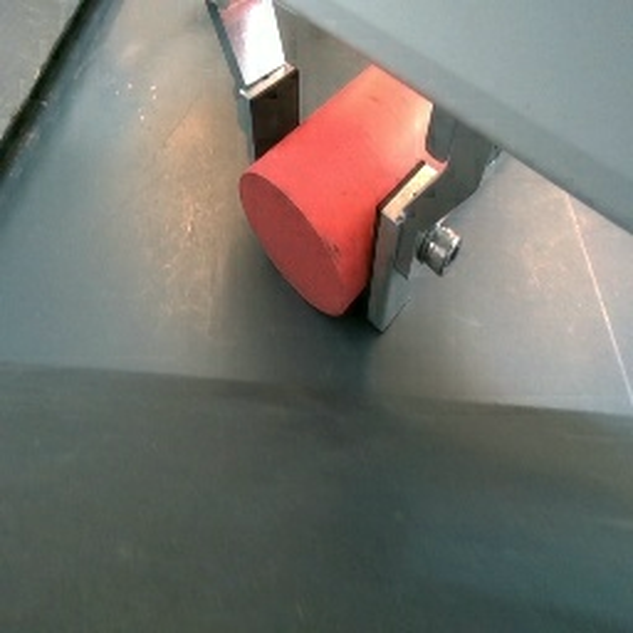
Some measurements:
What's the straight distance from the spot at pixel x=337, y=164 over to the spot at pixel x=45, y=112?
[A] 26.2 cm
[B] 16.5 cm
B
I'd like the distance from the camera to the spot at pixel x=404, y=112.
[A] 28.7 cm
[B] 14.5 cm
B
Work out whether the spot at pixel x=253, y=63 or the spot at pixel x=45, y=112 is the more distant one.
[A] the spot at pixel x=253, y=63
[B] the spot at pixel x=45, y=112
B
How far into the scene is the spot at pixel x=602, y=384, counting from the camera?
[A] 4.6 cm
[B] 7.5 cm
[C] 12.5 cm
C
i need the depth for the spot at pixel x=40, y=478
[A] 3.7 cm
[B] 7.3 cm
B
